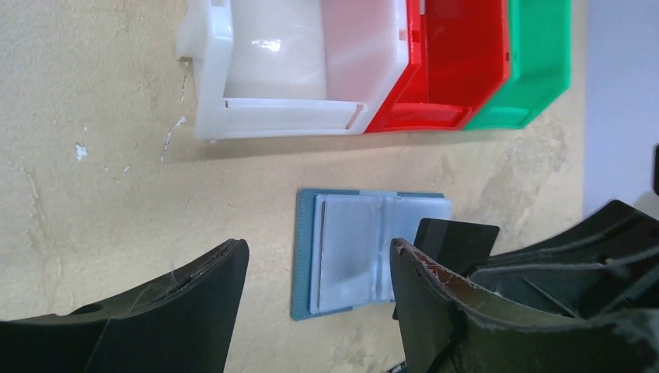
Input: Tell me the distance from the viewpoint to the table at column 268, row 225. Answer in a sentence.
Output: Measured from the camera, the table at column 268, row 225 is 24.5 cm away.
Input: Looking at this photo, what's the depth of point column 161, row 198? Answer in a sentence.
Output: From the lens, point column 161, row 198 is about 20.3 cm away.
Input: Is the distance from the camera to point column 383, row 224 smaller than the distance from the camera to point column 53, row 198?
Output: No.
